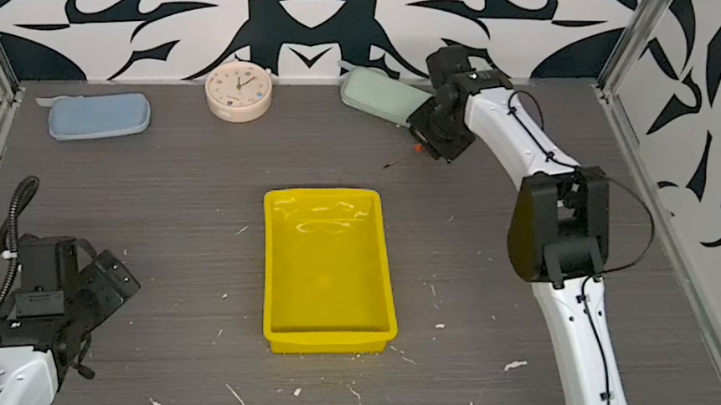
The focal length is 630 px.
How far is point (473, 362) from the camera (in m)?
0.887
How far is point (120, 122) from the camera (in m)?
1.146
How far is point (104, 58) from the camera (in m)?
1.233
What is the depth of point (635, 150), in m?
1.198
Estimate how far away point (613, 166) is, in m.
1.154
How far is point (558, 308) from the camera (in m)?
0.700
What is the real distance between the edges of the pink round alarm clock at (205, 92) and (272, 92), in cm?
12.5
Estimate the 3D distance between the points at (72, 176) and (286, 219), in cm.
38.5
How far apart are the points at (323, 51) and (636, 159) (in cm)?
62.0
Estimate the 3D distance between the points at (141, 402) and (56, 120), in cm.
52.9
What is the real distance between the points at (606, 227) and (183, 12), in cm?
78.8
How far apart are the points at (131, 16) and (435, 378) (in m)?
0.791
